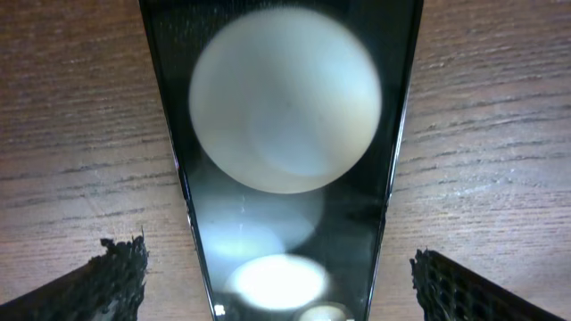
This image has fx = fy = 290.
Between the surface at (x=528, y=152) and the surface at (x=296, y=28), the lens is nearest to the surface at (x=296, y=28).
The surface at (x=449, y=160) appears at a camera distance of 0.103 metres.
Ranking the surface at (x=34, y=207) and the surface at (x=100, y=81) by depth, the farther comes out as the surface at (x=34, y=207).
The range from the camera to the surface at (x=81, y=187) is 0.108 metres.
